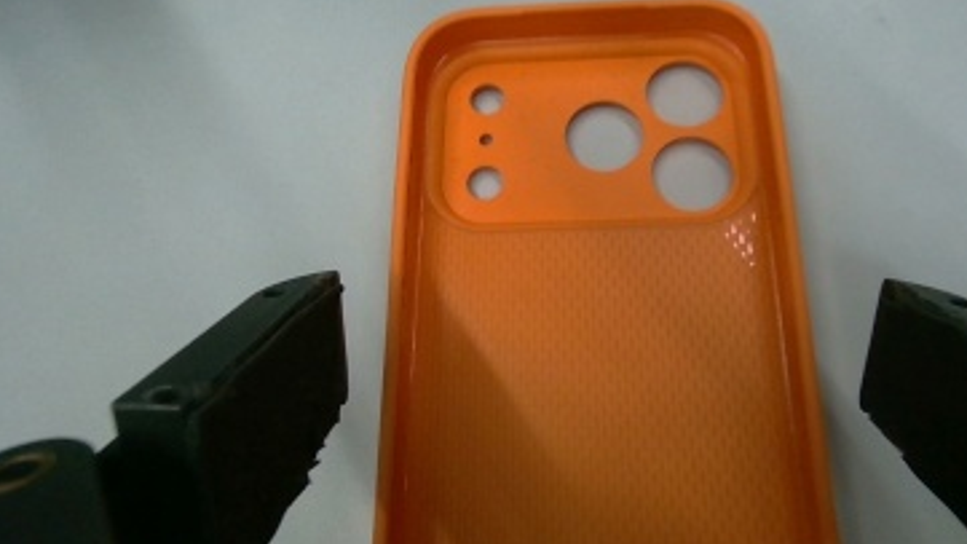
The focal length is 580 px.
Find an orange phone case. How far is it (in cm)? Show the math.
Pixel: (601, 336)
Endpoints: (389, 286), (802, 286)
Span in the image = 802 − 389 = 413 px
Physical span ≈ 7.9 cm
Depth = focal length × physical span ÷ span in the image = 580 × 7.9 ÷ 413 = 11.1 cm
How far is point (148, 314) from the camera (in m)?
0.125
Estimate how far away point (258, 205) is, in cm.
13.2
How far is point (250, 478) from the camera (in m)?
0.063
